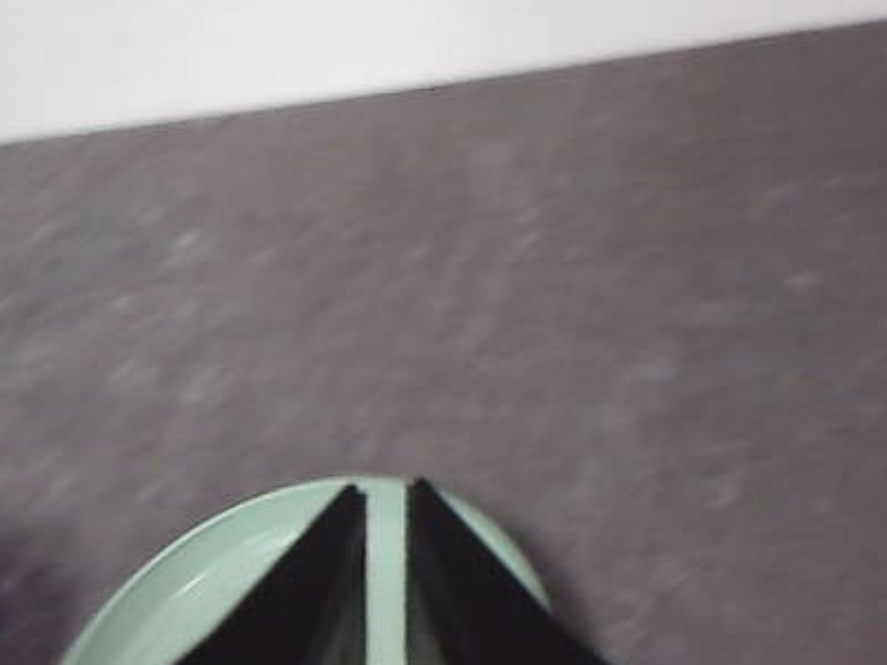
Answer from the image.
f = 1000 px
**For the fingertips to meet the green plate at <176, 623>, what sideways, vertical and forward/back shift is required? No need to be exact.**
Travel 0.09 m left, 0.22 m down and 0.24 m forward.

